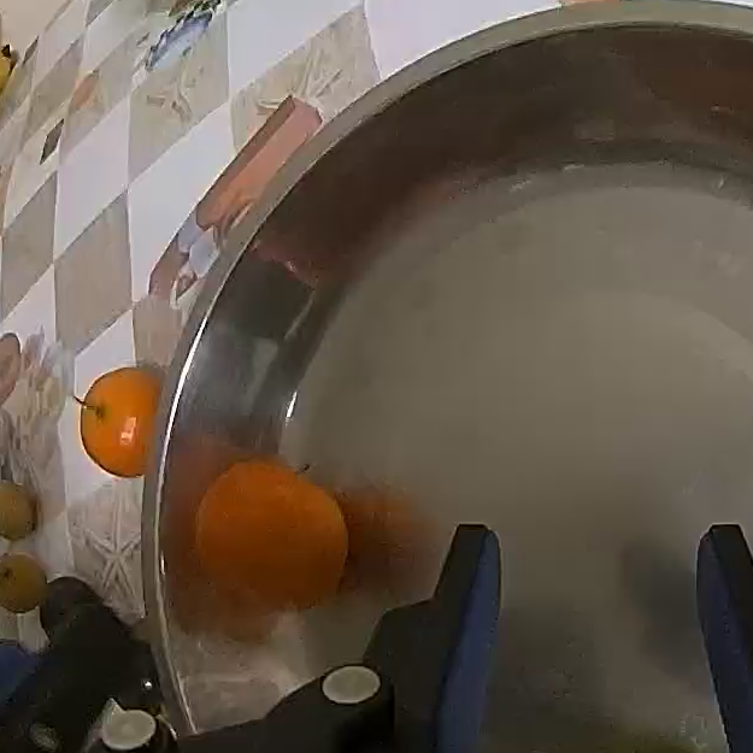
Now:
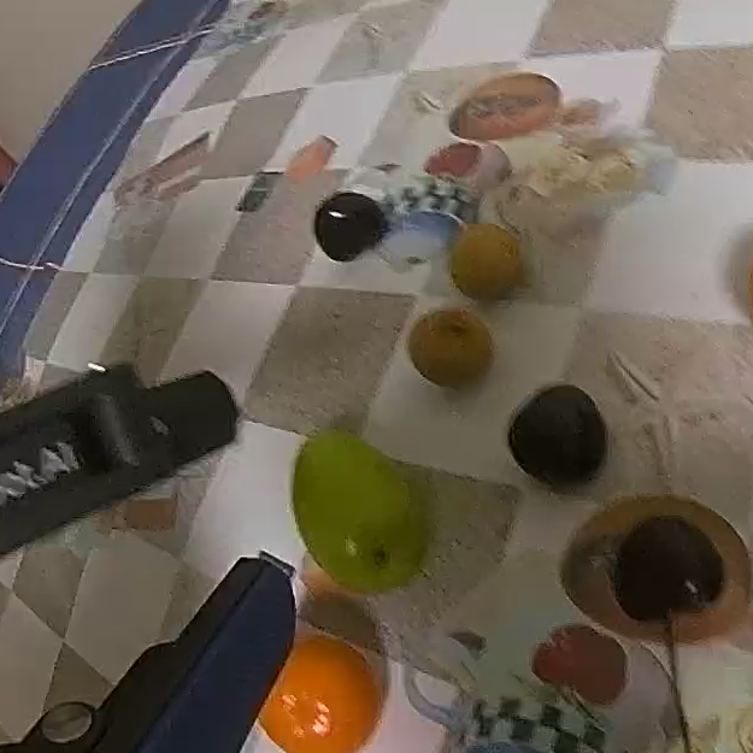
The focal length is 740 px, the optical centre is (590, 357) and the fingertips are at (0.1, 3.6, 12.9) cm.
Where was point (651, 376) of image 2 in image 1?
[106, 538]
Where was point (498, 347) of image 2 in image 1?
[45, 566]
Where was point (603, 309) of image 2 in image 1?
[74, 503]
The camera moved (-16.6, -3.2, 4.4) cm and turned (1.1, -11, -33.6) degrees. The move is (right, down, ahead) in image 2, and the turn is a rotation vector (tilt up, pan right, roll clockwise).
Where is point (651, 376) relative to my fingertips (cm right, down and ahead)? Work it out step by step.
Same point in image 1: (106, 538)
Lens distortion: too large to triangulate
Estimated depth ≈ 21.9 cm
Right of the camera = (x − centre x) × depth ÷ focal length = (651 − 590) × 21.9 ÷ 740 = 1.8 cm
Down from the camera = (y − centre y) × depth ÷ focal length = (376 − 357) × 21.9 ÷ 740 = 0.6 cm
From the fingertips = (right, down, depth) − fingertips = (1.8, 0.6, 21.9) − (0.1, 3.6, 12.9) = (1.7, -3.0, 9.0) cm
If I closed now, would that point be between the fingertips? no
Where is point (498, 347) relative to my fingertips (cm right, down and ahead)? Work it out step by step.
Same point in image 1: (45, 566)
Lens distortion: too large to triangulate
Estimated depth ≈ 24.3 cm
Right of the camera = (x − centre x) × depth ÷ focal length = (498 − 590) × 24.3 ÷ 740 = -3.0 cm
Down from the camera = (y − centre y) × depth ÷ focal length = (347 − 357) × 24.3 ÷ 740 = -0.3 cm
From the fingertips = (right, down, depth) − fingertips = (-3.0, -0.3, 24.3) − (0.1, 3.6, 12.9) = (-3.1, -3.9, 11.4) cm
If I closed now, would that point be between the fingertips? no
